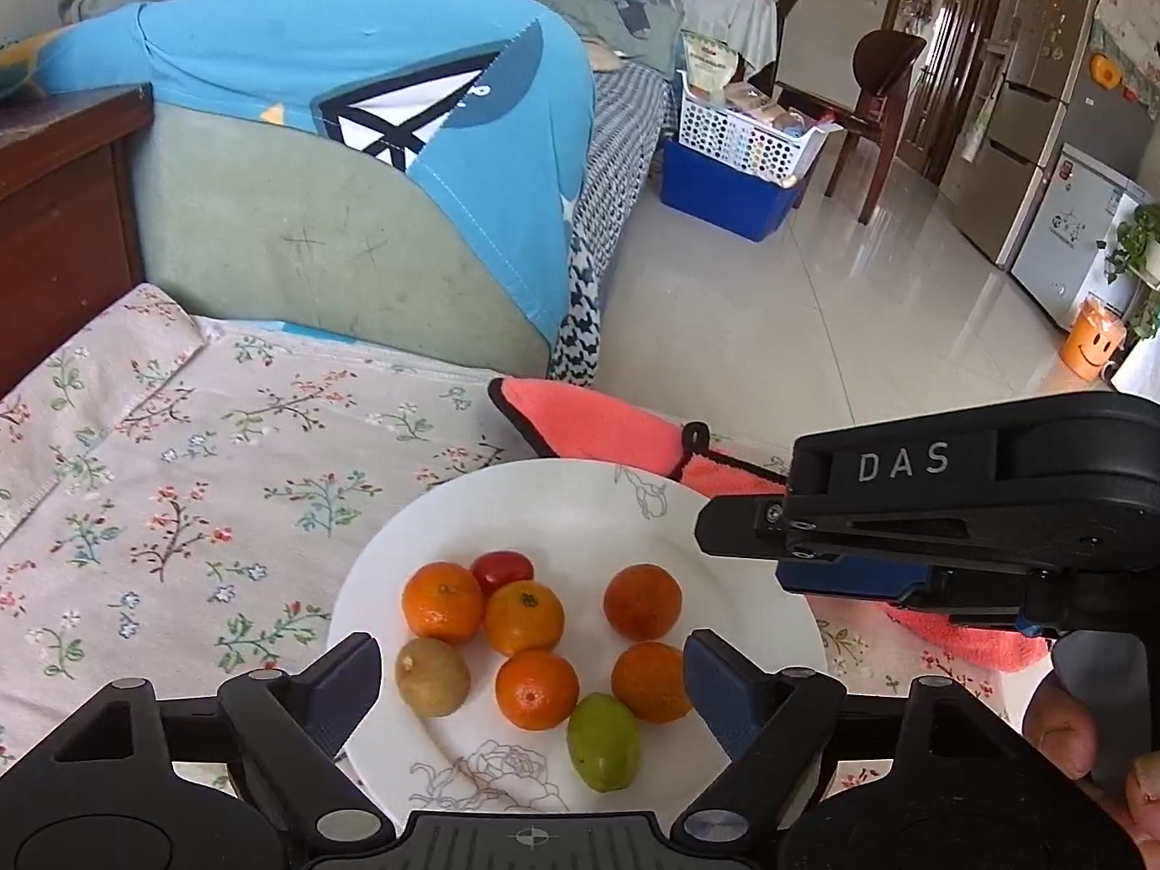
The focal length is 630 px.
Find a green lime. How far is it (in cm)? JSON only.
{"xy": [603, 741], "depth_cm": 20.1}
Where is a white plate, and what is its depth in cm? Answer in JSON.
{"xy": [577, 508], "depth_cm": 29.8}
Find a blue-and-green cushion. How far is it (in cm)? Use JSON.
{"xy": [333, 164], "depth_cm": 32.4}
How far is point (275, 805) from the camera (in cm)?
6.7
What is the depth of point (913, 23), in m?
3.02
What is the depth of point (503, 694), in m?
0.21
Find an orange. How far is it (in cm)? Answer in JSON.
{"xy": [650, 681], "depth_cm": 21.9}
